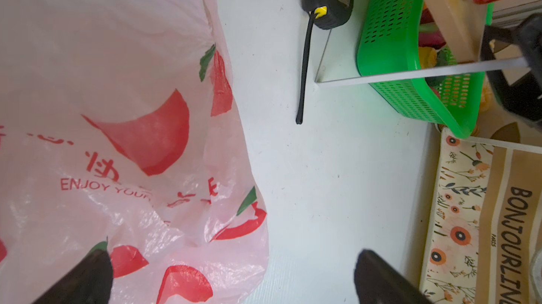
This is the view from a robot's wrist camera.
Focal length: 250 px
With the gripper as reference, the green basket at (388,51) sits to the right.
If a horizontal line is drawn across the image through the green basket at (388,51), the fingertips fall below it.
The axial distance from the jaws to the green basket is 28.8 cm.
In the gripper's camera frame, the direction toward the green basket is up.
